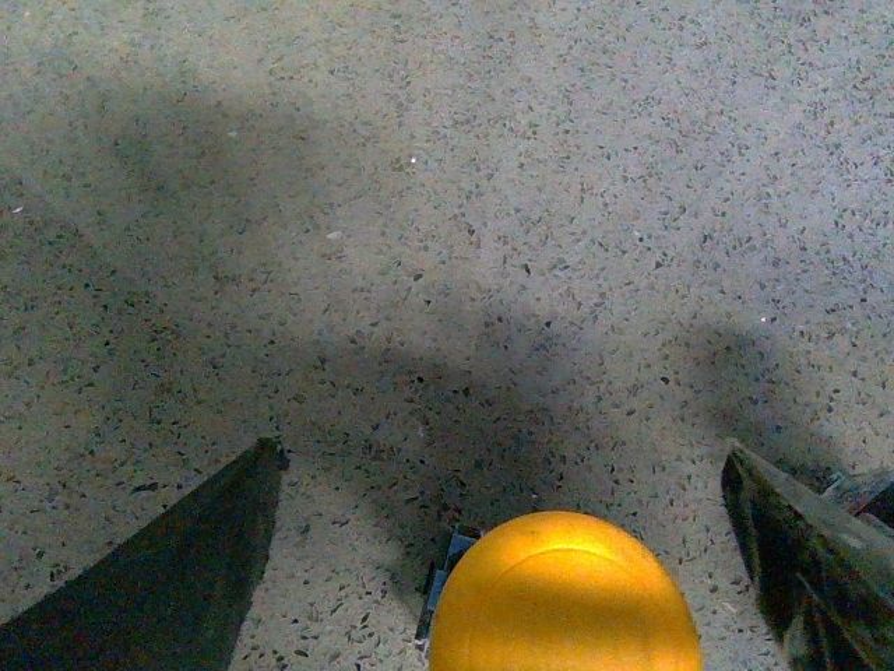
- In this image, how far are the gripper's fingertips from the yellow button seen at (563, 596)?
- approximately 3.1 centimeters
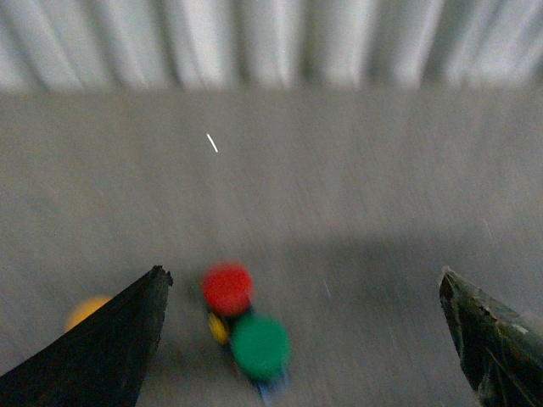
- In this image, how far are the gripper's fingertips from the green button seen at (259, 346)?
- approximately 13.1 centimeters
